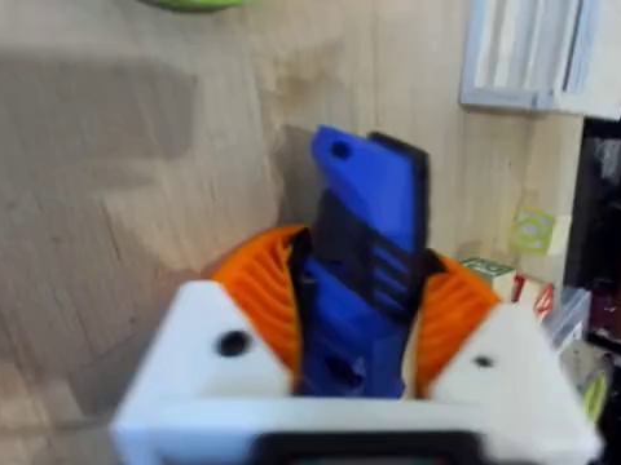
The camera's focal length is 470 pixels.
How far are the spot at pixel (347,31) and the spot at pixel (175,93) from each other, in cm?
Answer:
Somewhere around 8.0 cm.
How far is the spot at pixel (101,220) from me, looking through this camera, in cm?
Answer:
About 15.0 cm.
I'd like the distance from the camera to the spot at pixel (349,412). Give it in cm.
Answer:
I'd estimate 9.0 cm.
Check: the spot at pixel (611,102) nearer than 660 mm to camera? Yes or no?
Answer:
yes
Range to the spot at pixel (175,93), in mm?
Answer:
About 155 mm.
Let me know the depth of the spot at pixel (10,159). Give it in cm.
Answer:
Depth: 13.2 cm.
